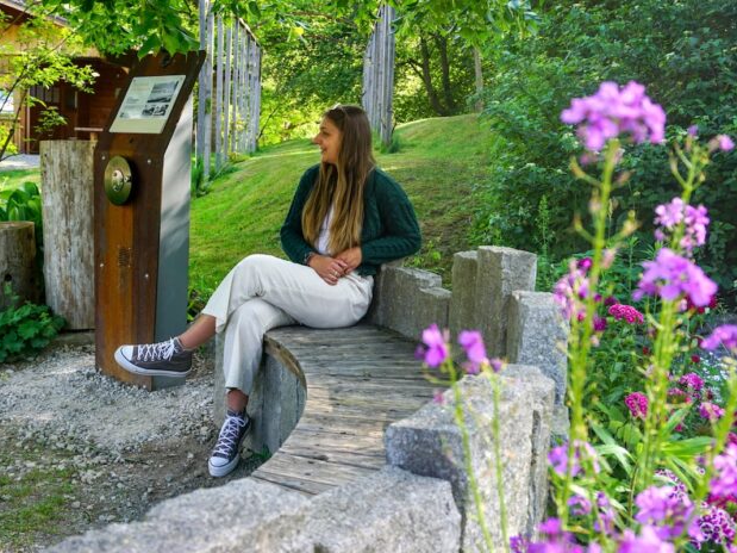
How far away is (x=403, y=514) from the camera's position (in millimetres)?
1766

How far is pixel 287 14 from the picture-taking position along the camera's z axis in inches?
308

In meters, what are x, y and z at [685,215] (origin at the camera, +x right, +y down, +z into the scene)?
(0.51, -0.10, 1.44)

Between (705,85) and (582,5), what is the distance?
1559mm

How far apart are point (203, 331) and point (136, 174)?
4.94 ft

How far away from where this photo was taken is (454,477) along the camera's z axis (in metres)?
1.93

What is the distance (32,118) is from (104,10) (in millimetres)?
16783

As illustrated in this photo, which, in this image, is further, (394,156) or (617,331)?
(394,156)

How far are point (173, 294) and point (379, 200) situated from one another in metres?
1.67

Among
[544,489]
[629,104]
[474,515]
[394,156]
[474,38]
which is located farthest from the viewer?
[394,156]

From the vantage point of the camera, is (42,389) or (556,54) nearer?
(42,389)

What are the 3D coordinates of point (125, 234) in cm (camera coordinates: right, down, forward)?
(-144, -25, 528)

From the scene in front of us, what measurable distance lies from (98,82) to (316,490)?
21.4m

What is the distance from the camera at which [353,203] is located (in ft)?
13.7

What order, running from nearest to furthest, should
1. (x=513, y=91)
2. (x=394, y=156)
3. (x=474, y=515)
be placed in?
1. (x=474, y=515)
2. (x=513, y=91)
3. (x=394, y=156)

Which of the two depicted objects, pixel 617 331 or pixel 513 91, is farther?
pixel 513 91

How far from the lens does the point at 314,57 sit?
80.3 ft

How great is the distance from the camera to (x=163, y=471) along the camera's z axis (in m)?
4.33

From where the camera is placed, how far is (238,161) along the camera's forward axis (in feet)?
44.0

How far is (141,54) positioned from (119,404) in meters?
2.00

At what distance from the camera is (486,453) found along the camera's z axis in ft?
6.24

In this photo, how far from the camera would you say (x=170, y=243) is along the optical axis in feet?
17.1

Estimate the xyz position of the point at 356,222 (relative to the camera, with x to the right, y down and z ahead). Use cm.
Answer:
(-6, -25, 416)
